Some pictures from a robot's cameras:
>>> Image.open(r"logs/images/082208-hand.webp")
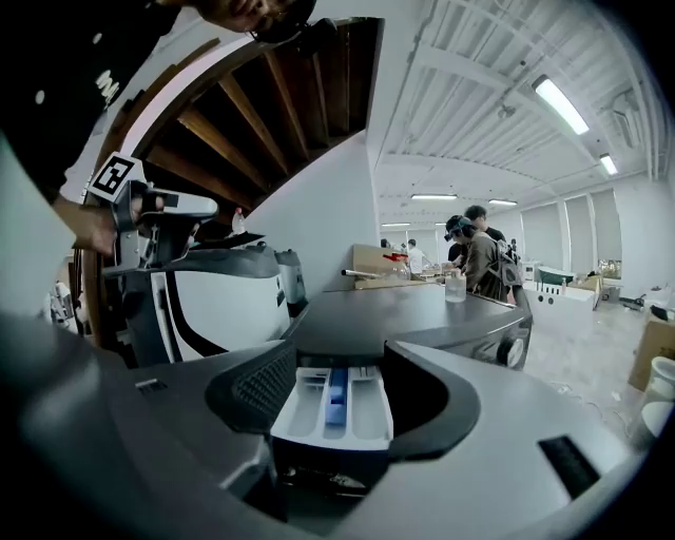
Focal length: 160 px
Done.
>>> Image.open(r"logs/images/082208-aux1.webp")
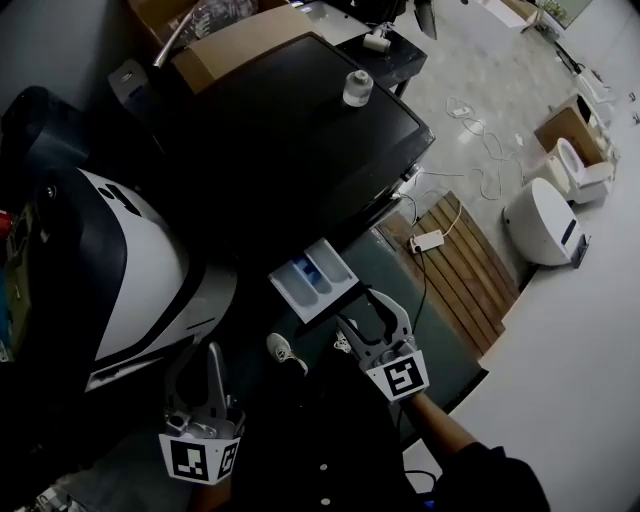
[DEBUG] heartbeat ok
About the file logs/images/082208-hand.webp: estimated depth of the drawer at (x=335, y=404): 0.2 m.
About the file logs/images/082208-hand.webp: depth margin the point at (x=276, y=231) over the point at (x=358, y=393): 1.4 m.
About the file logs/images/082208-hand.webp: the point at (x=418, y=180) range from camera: 3.1 m.
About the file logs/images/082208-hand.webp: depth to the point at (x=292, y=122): 1.0 m.
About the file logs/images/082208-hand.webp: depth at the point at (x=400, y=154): 2.2 m.
